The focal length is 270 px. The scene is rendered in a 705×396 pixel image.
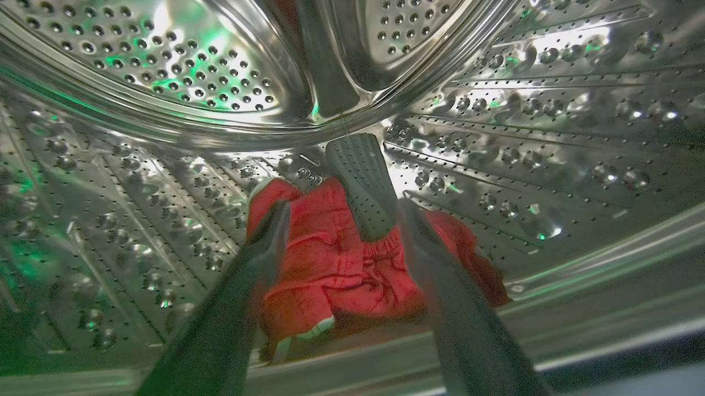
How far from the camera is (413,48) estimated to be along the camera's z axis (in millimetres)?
327

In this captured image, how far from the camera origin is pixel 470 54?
1.028 ft

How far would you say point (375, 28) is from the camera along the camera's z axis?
0.30 m

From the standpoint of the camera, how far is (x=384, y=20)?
30.0 centimetres

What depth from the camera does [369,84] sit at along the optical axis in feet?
1.16

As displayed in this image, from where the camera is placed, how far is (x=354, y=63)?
328mm

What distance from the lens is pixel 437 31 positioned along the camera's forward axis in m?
0.31

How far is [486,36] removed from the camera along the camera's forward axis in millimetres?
300

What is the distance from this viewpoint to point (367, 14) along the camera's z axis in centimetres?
28.8
